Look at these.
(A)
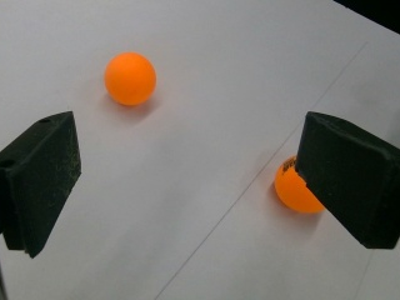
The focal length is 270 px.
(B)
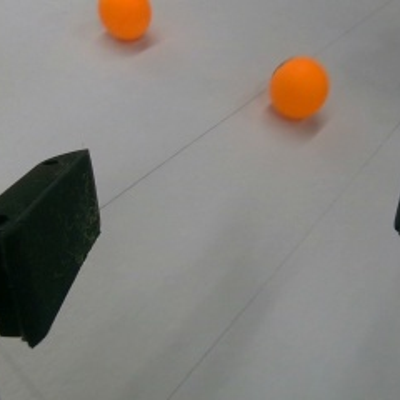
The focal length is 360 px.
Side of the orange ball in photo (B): right.
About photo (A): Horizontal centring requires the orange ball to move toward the right.
